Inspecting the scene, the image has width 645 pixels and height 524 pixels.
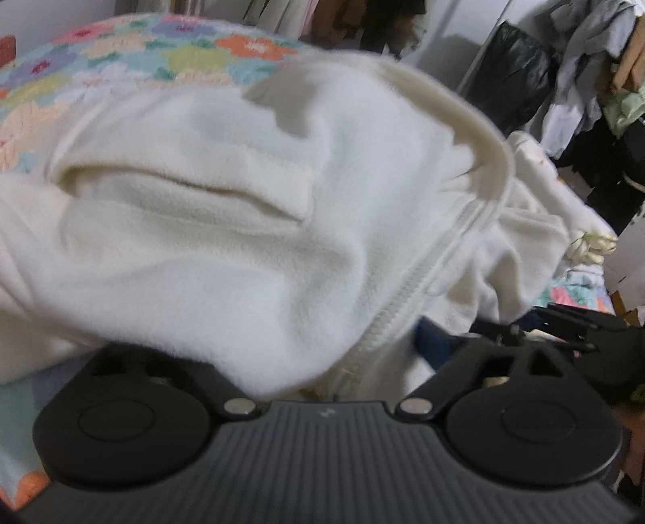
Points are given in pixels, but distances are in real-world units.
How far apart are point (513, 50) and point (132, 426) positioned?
129.7cm

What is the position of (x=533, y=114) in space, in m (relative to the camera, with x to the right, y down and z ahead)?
(0.807, -0.585, 0.863)

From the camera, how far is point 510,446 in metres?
0.05

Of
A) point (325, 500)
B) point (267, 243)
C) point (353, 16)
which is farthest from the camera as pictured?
point (353, 16)

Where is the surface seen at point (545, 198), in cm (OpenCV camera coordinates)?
(36.3, -11.0, 39.5)

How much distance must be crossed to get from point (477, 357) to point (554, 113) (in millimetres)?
1268

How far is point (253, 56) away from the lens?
53.3 cm

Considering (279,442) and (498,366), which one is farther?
(498,366)

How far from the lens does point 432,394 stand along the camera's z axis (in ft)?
0.23

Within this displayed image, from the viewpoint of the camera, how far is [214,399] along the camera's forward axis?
6.8 cm

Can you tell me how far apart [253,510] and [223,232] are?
0.10m

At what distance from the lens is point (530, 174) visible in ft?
1.40

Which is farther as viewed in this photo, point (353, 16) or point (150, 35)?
point (353, 16)

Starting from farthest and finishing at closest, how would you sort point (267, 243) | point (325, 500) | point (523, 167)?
point (523, 167), point (267, 243), point (325, 500)

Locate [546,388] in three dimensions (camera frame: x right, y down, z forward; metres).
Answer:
(0.060, 0.034, 0.061)

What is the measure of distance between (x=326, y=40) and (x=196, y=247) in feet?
3.31

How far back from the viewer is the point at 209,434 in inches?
2.18

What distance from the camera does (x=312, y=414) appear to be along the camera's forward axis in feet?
0.21

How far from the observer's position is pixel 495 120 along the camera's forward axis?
91.3 centimetres

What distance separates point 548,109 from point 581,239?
0.88 metres

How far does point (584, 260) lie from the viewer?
0.34m

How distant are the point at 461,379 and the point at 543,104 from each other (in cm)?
129.8

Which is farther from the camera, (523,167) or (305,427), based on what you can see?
(523,167)
